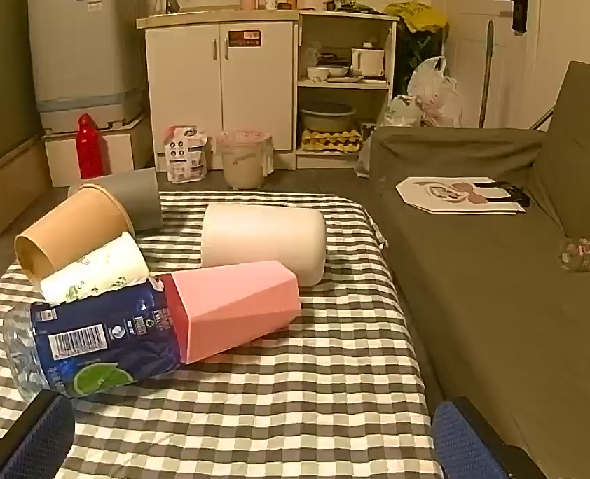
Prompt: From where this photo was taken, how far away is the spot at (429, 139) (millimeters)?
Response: Roughly 1169 millimeters.

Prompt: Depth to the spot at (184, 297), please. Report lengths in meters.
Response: 0.258 meters.

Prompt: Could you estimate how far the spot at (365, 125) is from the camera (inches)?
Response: 86.9 inches, roughly.

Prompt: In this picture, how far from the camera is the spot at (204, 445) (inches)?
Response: Its depth is about 9.0 inches.

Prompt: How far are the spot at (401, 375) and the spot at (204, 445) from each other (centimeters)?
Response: Somewhere around 14.3 centimeters.

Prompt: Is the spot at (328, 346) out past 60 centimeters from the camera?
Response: no

